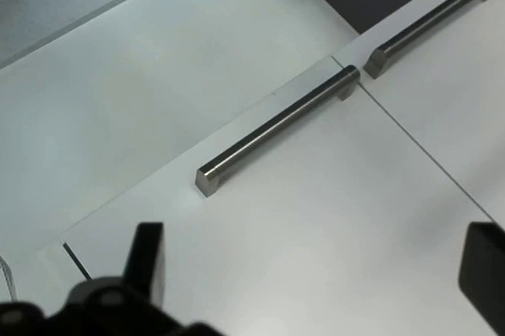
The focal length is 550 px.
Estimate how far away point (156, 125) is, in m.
0.930
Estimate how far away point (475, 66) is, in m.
0.607
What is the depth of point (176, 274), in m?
0.506
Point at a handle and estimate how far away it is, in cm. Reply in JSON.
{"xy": [338, 85], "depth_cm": 55.4}
